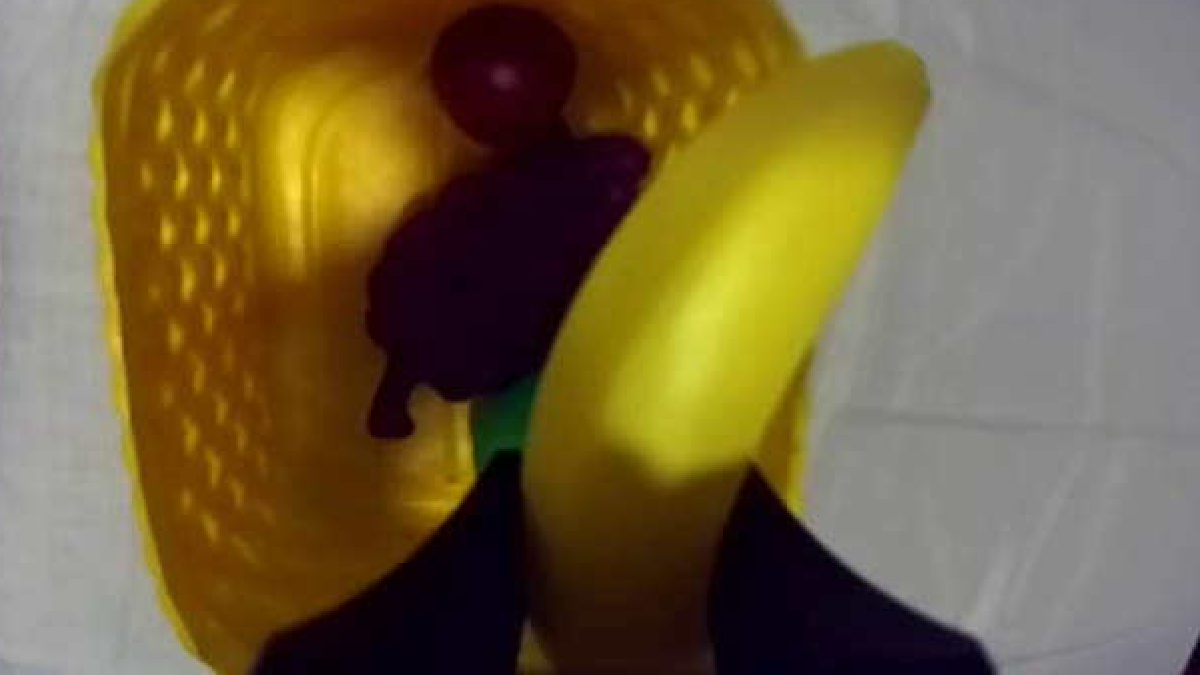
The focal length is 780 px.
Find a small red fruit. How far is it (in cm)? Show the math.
Location: (502, 66)
Edge pixels: (469, 136), (532, 9)
Size in the image = √((532 - 469)² + (136 - 9)²) = 142 px
True size ≈ 4.6 cm
Distance = focal length × true size / size in the image = 780 × 4.6 / 142 = 25.3 cm
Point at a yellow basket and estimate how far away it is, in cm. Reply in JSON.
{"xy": [238, 224], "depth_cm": 21.2}
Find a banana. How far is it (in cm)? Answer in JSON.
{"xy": [713, 324], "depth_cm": 8.9}
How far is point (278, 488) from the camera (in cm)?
22.7
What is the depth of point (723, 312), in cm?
8.9
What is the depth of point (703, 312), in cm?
8.9
